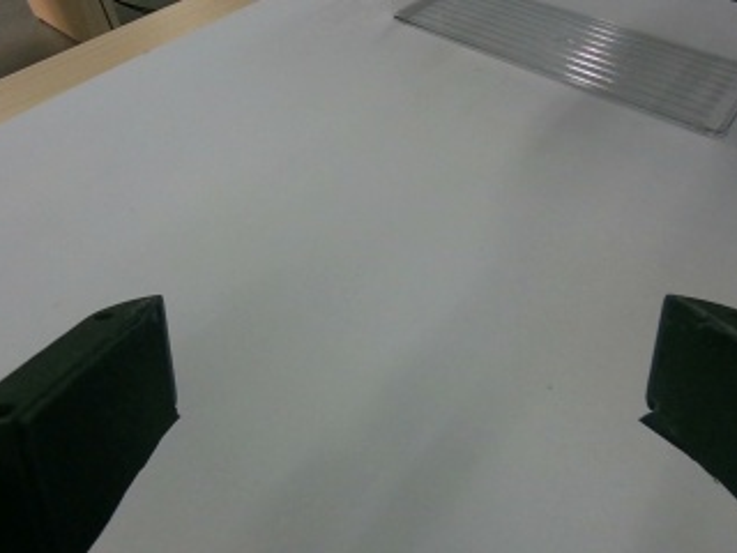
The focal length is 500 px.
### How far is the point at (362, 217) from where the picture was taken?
26.7 cm

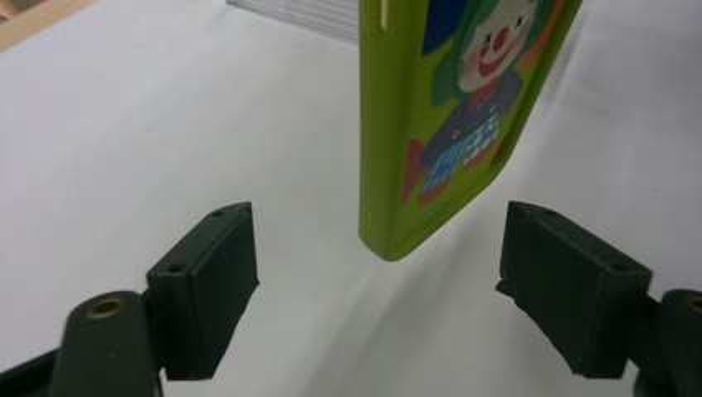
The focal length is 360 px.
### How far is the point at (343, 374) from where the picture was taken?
15.2 cm

